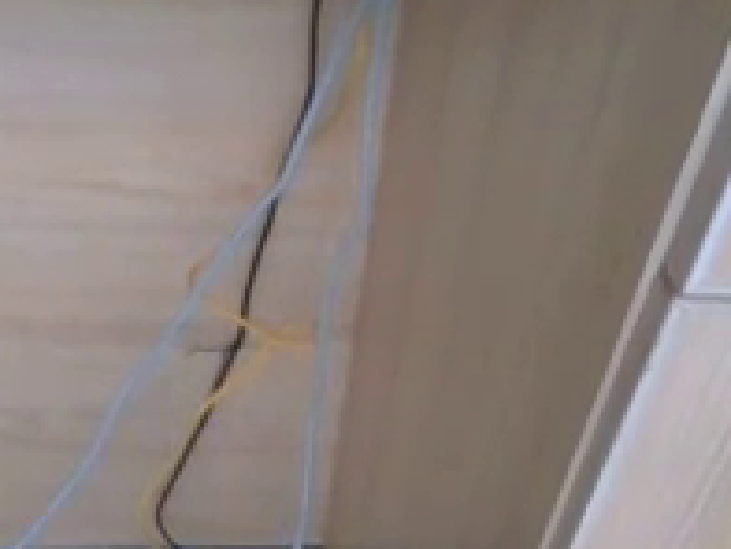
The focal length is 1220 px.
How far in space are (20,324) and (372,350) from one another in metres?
0.31

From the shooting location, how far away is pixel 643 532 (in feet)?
1.62

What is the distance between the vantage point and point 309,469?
1.17 metres

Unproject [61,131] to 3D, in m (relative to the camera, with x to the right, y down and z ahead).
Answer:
(-0.220, -0.100, 0.917)

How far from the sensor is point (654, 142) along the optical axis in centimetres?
42.2

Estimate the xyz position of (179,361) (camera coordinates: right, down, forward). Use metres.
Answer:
(-0.158, 0.078, 1.069)

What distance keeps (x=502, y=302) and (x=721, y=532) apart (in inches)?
6.02

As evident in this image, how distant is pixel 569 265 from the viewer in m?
0.50

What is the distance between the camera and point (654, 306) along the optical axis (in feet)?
1.39

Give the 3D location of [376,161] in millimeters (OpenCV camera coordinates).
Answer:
(7, -76, 913)

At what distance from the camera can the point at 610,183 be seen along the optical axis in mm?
462

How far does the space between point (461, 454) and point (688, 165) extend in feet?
0.98

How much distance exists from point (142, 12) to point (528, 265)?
413 mm

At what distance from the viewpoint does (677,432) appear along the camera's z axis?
1.486ft

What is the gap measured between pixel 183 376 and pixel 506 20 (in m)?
0.56

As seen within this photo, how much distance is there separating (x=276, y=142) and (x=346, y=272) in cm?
13.1

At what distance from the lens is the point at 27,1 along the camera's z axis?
85.3 centimetres

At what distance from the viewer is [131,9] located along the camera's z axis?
860mm

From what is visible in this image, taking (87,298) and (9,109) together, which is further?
(87,298)
